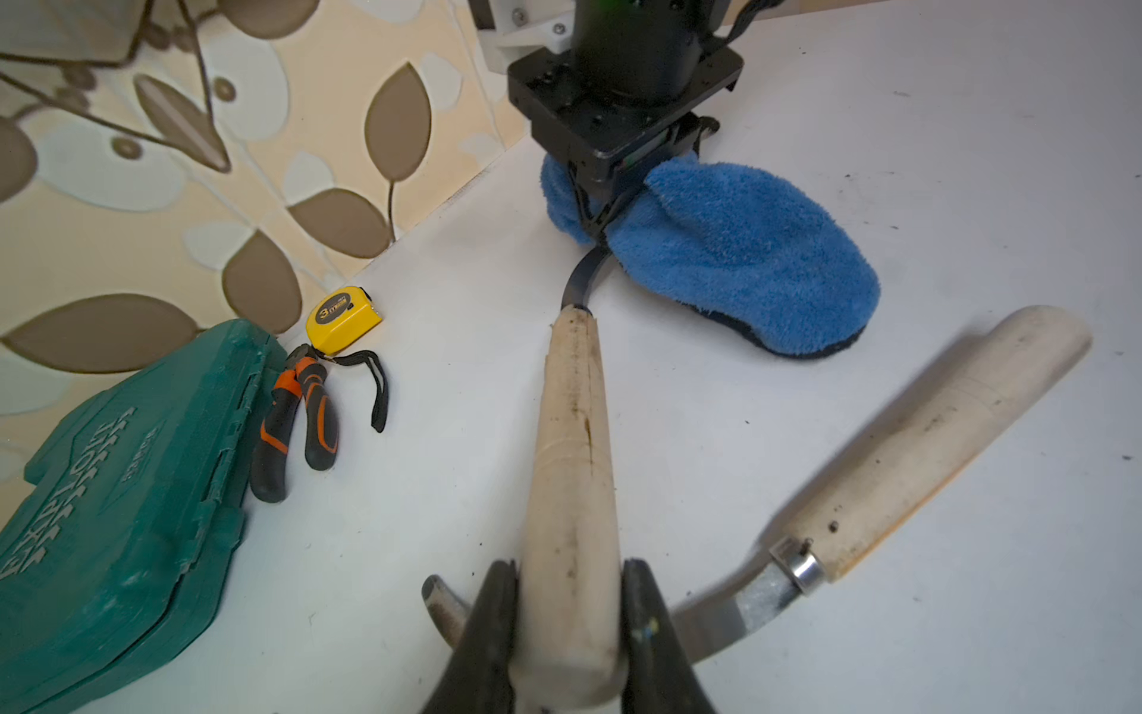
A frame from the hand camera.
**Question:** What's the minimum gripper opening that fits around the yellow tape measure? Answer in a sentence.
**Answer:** My estimate is 5.8 cm.

